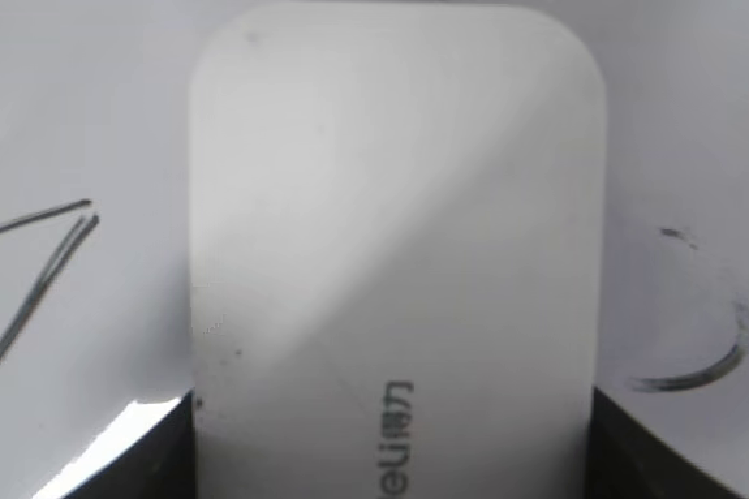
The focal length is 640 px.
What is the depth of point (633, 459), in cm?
8.7
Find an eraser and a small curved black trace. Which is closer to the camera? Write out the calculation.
Eraser: pixel (391, 259), depth ≈ 9.6 cm
Small curved black trace: pixel (705, 377), depth ≈ 14.4 cm
Depths: 9.6 < 14.4
Closer to the camera: eraser
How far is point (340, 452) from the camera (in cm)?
9.8
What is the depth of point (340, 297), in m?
0.10
